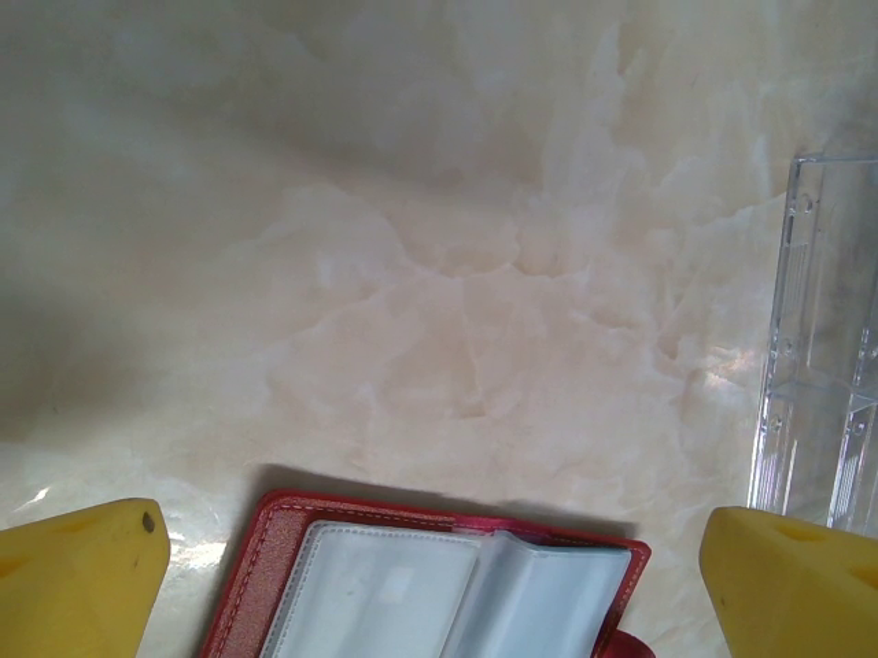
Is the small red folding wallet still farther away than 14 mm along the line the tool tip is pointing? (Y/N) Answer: Y
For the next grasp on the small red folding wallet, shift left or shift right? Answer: left
